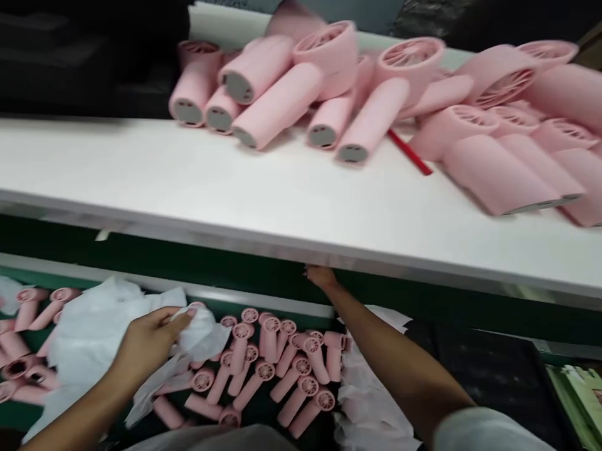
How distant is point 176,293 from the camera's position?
0.449m

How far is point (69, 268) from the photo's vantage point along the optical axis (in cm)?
43.8

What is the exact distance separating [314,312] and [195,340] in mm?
428

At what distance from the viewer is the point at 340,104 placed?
0.549ft

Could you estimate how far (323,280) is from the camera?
1.589 ft

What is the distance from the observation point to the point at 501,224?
172 millimetres

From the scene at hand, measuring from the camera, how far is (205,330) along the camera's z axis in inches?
10.15

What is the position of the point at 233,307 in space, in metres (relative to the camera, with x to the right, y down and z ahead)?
(-0.187, 0.303, 0.519)

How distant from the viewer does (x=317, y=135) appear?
0.162 m

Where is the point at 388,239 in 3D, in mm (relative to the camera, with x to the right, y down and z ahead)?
(61, 13, 157)

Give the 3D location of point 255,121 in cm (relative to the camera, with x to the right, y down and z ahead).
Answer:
(-3.2, -9.3, 13.0)

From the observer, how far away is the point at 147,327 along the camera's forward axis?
226 mm

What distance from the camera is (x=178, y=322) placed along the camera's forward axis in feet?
0.834
